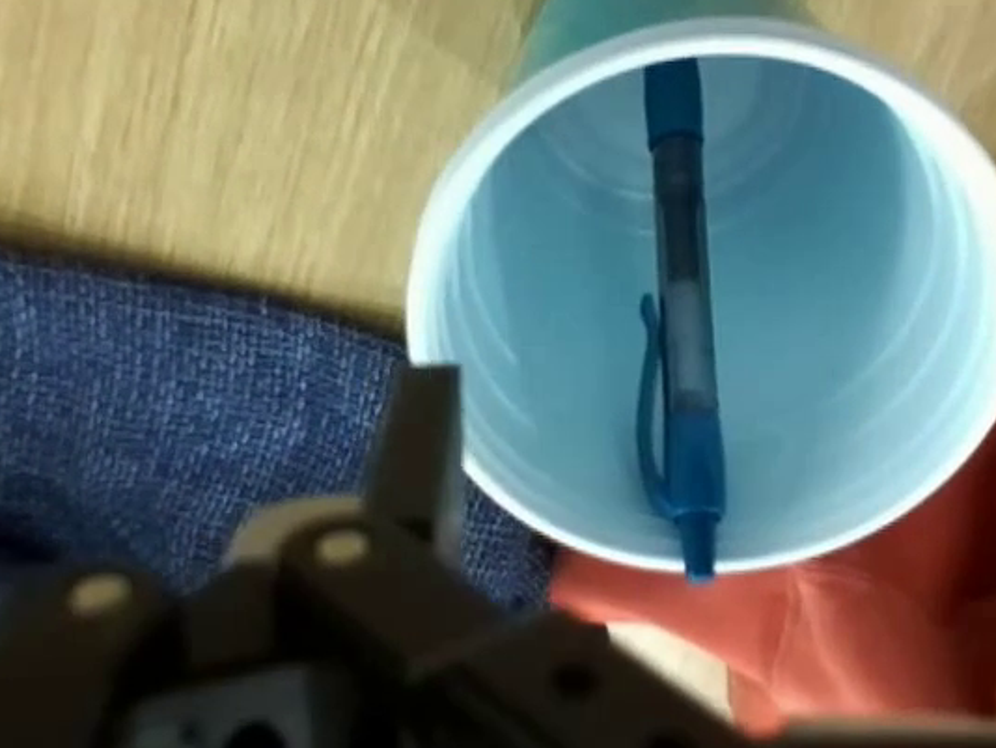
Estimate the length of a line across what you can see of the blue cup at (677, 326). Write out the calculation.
Real size ≈ 9.0 cm
Endpoints: (520, 520), (886, 68)
Size in pixels = √((886 − 520)² + (520 − 68)²) = 582 px
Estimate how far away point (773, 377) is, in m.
0.277
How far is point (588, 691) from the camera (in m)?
0.091
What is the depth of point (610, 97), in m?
0.320
